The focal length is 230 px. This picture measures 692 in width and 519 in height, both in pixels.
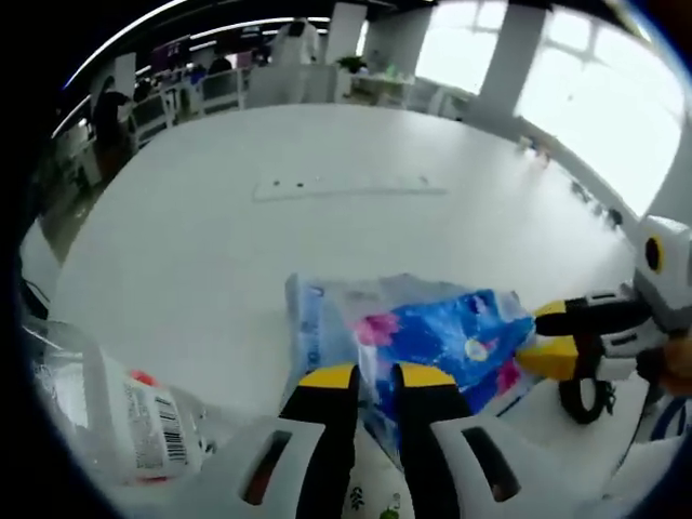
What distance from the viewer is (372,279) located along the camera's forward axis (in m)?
0.20

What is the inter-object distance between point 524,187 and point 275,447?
67.5 centimetres

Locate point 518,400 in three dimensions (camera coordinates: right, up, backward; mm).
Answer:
(127, -114, -140)

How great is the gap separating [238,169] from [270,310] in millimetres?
264

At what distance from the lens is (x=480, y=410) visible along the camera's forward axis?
131 mm

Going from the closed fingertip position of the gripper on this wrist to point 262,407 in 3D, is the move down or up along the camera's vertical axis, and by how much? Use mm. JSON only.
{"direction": "down", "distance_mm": 46}

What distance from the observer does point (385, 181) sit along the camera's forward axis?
330 millimetres

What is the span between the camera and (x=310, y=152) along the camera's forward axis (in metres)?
0.36

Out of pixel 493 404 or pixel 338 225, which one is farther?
pixel 338 225

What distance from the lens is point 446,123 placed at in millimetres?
748

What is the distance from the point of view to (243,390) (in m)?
0.13

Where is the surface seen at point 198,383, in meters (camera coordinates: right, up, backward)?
(-0.127, -0.087, -0.120)

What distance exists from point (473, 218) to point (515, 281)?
0.378 ft

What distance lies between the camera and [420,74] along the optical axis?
280.6 centimetres

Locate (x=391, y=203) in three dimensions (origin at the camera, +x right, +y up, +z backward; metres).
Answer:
(0.031, 0.082, -0.293)

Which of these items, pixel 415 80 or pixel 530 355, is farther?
pixel 415 80

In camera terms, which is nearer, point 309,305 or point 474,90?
point 309,305

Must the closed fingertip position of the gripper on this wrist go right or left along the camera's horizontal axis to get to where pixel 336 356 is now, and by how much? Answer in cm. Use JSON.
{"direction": "left", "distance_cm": 1.9}

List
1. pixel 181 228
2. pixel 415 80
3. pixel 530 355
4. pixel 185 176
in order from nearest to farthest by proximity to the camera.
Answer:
1. pixel 530 355
2. pixel 181 228
3. pixel 185 176
4. pixel 415 80

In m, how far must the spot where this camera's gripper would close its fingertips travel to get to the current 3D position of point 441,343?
0.05

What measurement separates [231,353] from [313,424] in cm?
11.6

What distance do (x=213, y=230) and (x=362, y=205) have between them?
0.601 ft

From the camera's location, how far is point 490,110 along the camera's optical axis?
2003 mm

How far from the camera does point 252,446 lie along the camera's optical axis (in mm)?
47

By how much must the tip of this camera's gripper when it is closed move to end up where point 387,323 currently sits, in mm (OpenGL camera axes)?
(15, 14, -21)

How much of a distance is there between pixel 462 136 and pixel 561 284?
619mm

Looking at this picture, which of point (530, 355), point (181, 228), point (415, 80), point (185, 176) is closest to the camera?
point (530, 355)
